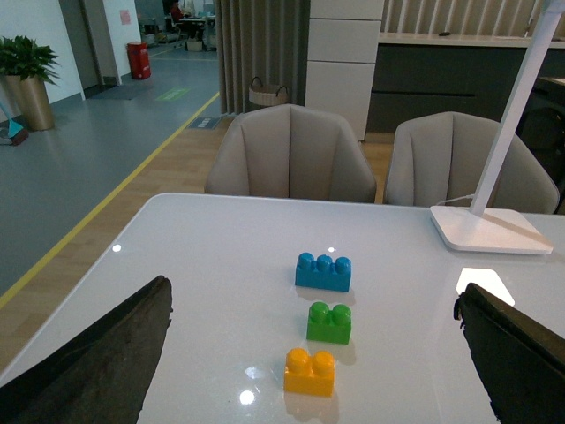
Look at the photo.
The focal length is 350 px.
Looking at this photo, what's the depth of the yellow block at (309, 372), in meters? 0.430 meters
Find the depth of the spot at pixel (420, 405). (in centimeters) 44.2 centimeters
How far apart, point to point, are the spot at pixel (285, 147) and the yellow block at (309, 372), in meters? 0.701 meters
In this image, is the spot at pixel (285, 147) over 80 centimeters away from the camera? Yes
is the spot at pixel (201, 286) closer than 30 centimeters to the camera No
